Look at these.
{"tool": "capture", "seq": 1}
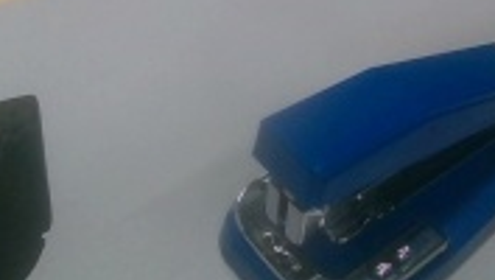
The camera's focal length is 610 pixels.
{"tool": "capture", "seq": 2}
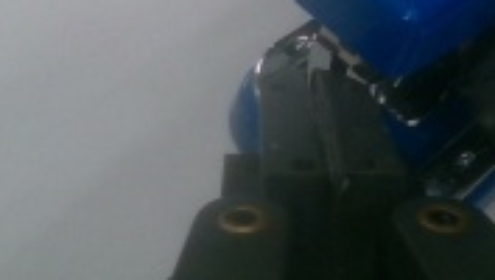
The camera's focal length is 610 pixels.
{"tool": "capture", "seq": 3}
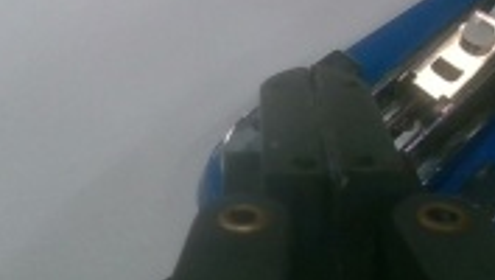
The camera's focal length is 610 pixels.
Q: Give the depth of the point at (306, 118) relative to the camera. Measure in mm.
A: 93 mm
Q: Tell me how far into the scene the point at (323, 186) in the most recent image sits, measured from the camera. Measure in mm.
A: 81 mm
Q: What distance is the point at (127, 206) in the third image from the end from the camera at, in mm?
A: 209 mm
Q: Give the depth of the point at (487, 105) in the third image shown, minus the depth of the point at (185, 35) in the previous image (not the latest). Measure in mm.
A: -30 mm
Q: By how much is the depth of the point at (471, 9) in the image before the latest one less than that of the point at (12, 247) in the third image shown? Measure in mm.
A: 39 mm
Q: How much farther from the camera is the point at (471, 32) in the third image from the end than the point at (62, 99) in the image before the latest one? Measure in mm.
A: 128 mm
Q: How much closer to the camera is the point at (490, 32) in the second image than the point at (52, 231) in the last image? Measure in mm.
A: 28 mm
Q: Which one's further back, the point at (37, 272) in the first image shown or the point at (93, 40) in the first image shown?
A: the point at (93, 40) in the first image shown
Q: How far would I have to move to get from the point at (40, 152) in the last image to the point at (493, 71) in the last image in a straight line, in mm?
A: 106 mm
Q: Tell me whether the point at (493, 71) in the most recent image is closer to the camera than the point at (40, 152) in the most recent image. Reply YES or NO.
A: YES
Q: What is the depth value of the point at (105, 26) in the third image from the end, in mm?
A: 280 mm
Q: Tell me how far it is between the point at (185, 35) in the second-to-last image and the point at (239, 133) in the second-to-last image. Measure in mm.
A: 38 mm
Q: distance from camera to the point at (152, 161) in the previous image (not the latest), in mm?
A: 140 mm
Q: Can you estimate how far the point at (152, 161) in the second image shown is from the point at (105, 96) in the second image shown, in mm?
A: 23 mm
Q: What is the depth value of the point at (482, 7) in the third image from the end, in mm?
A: 291 mm
